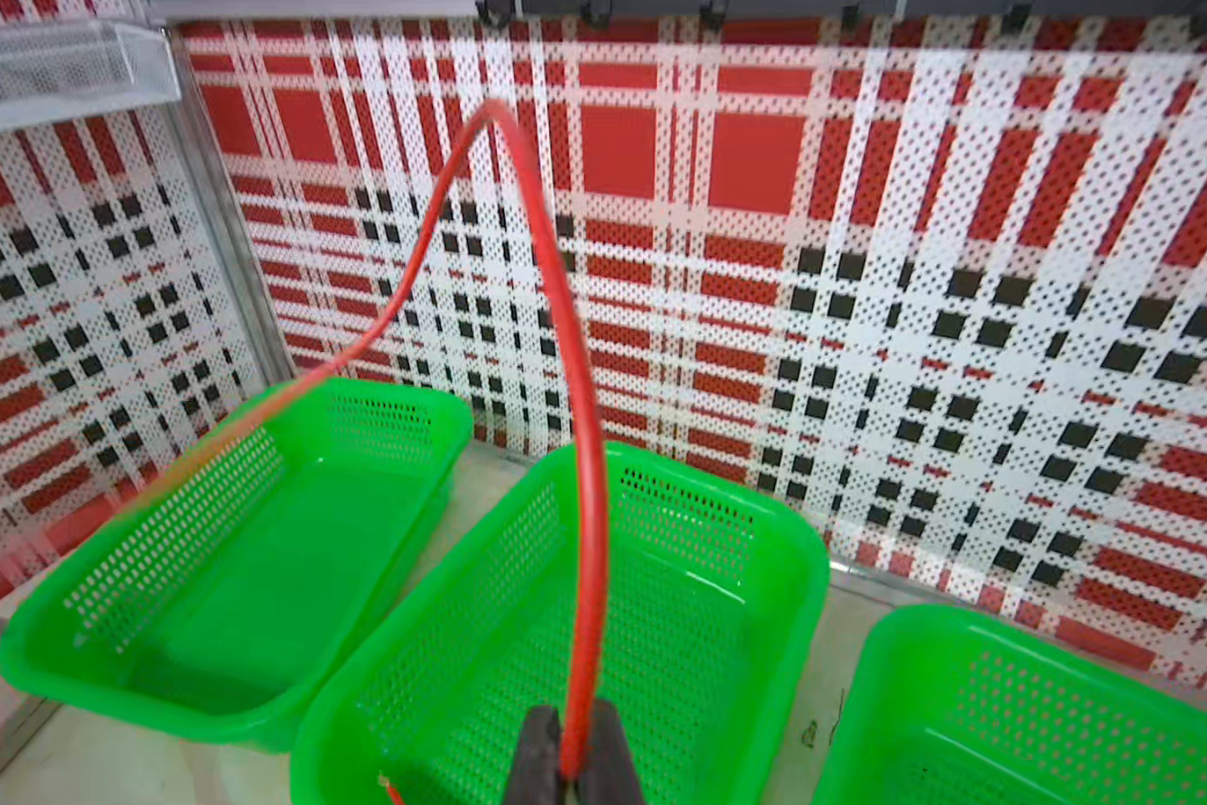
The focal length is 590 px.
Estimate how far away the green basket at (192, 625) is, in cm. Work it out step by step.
Physical size ≈ 37.6 cm
Opposite edges: (124, 720), (367, 381)
Apparent size = √((367 - 124)² + (720 - 381)²) = 417 px
Distance from the camera = focal length × physical size / apparent size = 590 × 37.6 / 417 = 53.2 cm
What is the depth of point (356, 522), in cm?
64.7
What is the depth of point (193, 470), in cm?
58.7
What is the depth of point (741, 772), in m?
0.348
